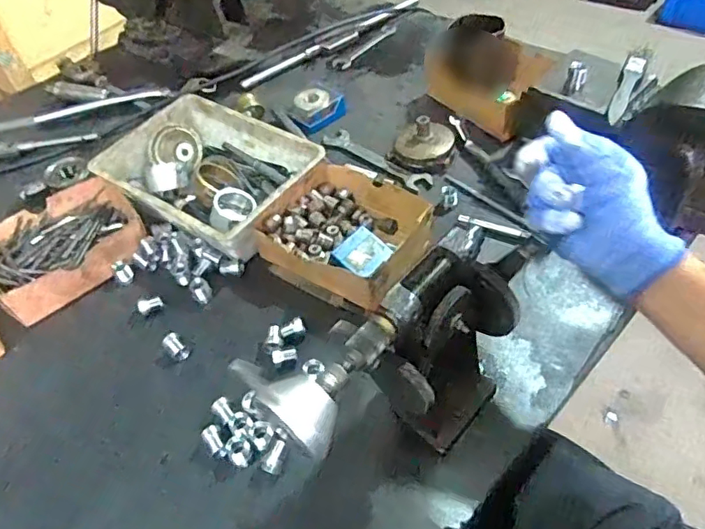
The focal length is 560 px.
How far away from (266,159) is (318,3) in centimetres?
55.0

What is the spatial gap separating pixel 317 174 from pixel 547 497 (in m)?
0.426

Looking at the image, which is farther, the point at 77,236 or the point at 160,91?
the point at 160,91

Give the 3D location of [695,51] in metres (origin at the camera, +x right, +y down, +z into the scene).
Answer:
(1.252, -0.776, 2.043)

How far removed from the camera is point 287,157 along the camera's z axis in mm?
693

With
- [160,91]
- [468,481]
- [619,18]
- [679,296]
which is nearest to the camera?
[679,296]

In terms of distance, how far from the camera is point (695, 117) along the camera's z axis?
51.0 centimetres

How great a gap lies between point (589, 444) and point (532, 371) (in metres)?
0.687

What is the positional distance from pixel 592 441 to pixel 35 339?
0.972 m

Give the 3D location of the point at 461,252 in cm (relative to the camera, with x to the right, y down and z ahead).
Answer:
(7.6, -0.9, 39.2)

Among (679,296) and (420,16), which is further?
(420,16)

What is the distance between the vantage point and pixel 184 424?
52.8 centimetres

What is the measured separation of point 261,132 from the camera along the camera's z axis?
0.703 meters

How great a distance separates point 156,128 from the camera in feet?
2.331

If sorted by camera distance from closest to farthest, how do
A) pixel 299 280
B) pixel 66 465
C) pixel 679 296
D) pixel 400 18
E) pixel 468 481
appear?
1. pixel 679 296
2. pixel 468 481
3. pixel 66 465
4. pixel 299 280
5. pixel 400 18

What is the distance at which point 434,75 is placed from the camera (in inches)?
31.58

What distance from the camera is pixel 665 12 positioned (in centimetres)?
208.6

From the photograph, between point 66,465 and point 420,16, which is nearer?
point 66,465

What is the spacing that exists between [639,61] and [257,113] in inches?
19.28

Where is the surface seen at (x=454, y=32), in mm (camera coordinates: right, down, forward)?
(143, -325, 785)

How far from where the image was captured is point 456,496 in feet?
1.470

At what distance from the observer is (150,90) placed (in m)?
0.888

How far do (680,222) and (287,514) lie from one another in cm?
50.3
